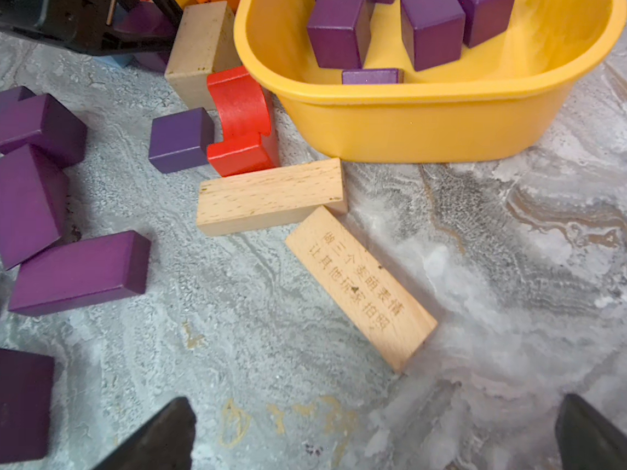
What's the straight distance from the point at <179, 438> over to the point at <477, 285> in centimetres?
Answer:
12.4 cm
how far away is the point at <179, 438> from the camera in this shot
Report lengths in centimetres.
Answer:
10.2 cm
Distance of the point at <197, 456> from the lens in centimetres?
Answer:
16.7 cm
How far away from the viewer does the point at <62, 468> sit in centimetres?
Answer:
18.0 cm
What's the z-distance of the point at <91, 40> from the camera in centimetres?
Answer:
19.1 cm
